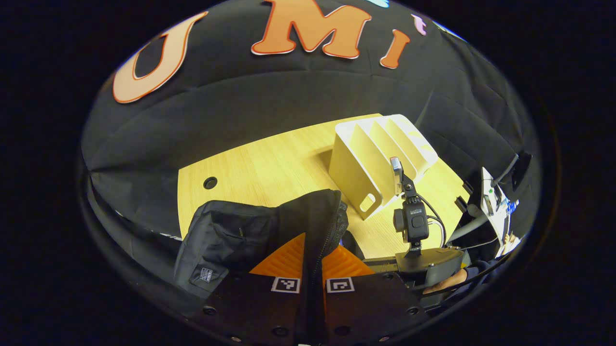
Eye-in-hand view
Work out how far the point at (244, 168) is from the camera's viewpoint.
51.0 centimeters
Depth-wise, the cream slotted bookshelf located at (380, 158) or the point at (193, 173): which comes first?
The cream slotted bookshelf located at (380, 158)
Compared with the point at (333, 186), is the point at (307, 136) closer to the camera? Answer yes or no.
No
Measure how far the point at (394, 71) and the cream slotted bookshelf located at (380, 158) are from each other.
61.3 centimeters
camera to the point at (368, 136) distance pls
39.1 centimeters
